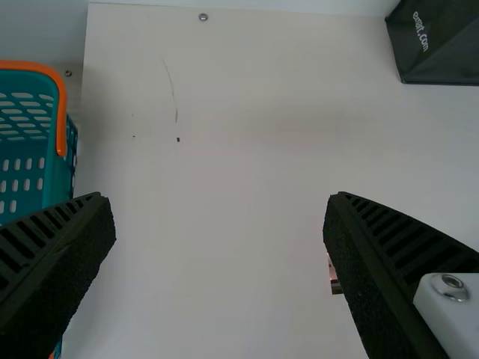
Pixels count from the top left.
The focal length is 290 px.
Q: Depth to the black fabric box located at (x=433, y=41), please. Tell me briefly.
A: Approximately 39.9 centimetres.
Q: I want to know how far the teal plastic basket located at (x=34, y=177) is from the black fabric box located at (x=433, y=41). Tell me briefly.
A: About 65.3 centimetres, straight-line.
